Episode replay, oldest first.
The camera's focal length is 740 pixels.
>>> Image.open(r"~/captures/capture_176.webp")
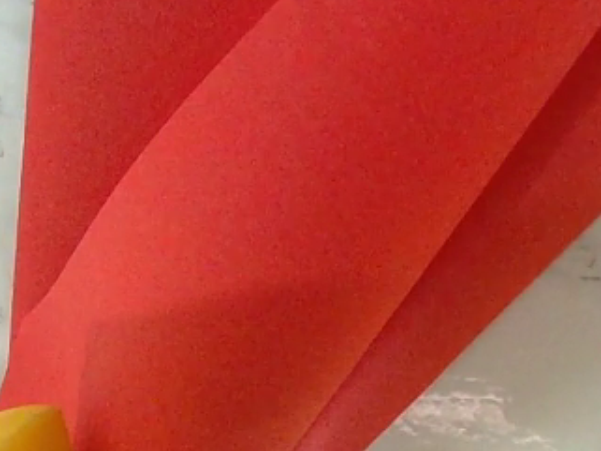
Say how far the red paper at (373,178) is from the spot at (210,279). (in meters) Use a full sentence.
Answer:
Between the red paper at (373,178) and the spot at (210,279), the distance is 0.02 m.
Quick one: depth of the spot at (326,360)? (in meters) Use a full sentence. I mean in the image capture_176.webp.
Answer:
The spot at (326,360) lies at roughly 0.08 m from the camera.
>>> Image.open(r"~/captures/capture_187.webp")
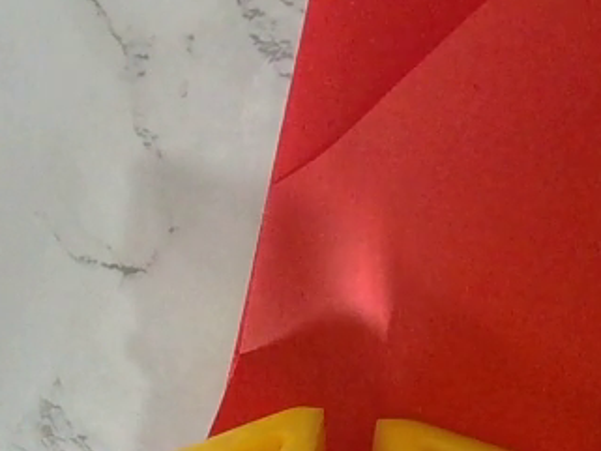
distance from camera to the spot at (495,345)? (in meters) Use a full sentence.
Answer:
By my estimate, the spot at (495,345) is 0.08 m from the camera.
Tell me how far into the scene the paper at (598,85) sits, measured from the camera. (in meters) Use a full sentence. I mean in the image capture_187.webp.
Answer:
The depth of the paper at (598,85) is 0.06 m.
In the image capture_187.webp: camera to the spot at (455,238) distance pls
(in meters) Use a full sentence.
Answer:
Measured from the camera, the spot at (455,238) is 0.08 m away.
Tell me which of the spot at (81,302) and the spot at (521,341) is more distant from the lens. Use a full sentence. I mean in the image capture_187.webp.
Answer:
Of the spot at (81,302) and the spot at (521,341), the more remote from the camera is the spot at (81,302).
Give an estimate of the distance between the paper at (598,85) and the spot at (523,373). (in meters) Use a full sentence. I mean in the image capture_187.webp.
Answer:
As the crow flies, the paper at (598,85) to the spot at (523,373) is 0.03 m.
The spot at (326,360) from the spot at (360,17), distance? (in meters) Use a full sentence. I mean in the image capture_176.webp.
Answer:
A string stretched from the spot at (326,360) to the spot at (360,17) would measure 0.04 m.
